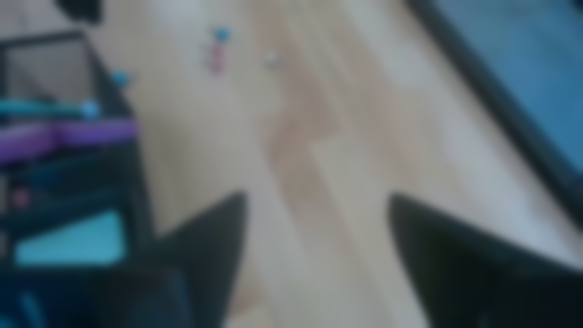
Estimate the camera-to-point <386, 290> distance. 261 mm
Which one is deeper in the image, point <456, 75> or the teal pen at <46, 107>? Point <456, 75>
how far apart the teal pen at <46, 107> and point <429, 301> 243 mm
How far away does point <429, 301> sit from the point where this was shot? 83 mm
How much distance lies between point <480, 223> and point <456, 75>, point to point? 197 mm
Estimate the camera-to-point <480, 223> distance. 301 mm
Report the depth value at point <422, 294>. 86 mm
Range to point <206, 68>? 335 mm
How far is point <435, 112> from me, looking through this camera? 355 mm
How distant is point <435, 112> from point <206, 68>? 272 mm
